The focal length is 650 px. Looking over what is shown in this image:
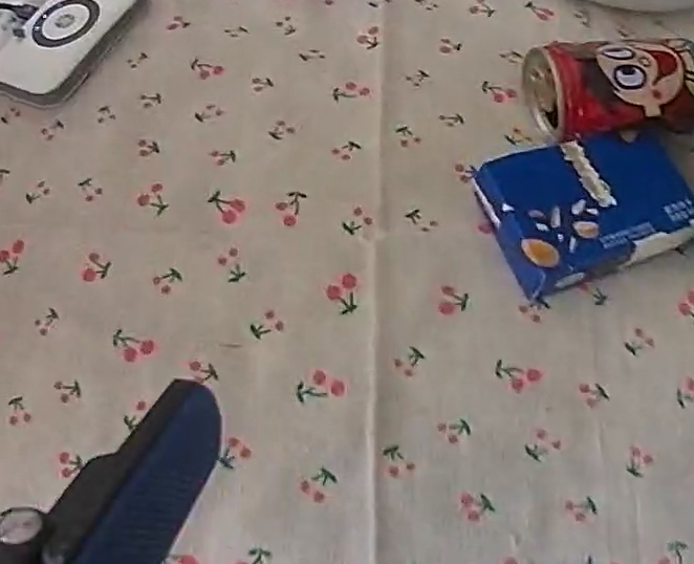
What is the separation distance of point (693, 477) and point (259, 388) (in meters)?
0.173

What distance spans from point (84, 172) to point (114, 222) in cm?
3.5

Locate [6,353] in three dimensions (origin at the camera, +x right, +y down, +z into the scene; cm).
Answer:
(-14.7, 3.4, 24.7)

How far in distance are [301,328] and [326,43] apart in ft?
0.527

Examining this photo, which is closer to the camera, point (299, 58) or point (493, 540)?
point (493, 540)

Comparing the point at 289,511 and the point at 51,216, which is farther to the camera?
the point at 51,216

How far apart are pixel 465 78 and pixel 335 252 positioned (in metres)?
0.121

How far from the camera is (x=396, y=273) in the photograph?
0.874ft

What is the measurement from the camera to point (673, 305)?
0.258 m

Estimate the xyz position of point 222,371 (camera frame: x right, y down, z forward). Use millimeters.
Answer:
(-49, 35, 247)

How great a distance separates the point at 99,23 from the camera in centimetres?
31.7

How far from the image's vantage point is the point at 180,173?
28.8 cm

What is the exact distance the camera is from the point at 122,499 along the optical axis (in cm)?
8.4

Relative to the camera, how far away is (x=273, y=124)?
302 mm

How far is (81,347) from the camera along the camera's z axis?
25.0cm

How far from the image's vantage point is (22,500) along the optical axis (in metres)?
0.220

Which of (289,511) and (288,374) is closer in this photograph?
(289,511)

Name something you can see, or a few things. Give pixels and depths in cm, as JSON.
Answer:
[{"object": "red drink can", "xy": [621, 86], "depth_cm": 25.8}, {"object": "worktop", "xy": [410, 281], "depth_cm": 26.5}, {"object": "blue carton", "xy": [588, 212], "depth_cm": 25.3}]
